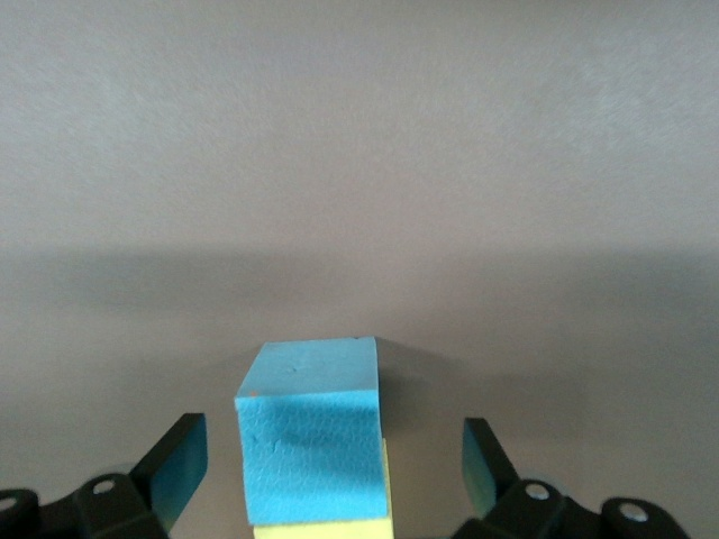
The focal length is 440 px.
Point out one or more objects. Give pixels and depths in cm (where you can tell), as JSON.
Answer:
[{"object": "light blue block", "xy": [314, 438], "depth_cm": 17.6}, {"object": "pale yellow strip", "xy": [326, 528]}]

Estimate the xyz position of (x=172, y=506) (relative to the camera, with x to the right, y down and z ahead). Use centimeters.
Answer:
(-5.4, 6.7, 12.3)

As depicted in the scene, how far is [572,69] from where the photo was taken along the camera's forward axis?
0.20 m

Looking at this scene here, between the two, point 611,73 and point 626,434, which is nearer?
point 611,73

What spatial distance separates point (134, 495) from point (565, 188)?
0.695 feet

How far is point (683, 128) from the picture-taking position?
0.679 feet

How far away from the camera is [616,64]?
20.1 centimetres

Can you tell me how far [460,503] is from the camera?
0.25 metres

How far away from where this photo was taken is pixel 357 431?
0.573ft

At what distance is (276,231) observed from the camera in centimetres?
21.8

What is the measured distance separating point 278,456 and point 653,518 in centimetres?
13.1

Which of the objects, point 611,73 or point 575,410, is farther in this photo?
point 575,410

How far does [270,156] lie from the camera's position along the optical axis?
0.21 metres

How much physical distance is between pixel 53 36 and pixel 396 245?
18.8cm

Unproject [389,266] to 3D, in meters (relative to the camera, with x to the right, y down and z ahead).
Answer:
(0.013, -0.004, 0.221)

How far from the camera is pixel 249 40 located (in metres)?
0.20

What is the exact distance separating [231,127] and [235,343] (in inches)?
4.31
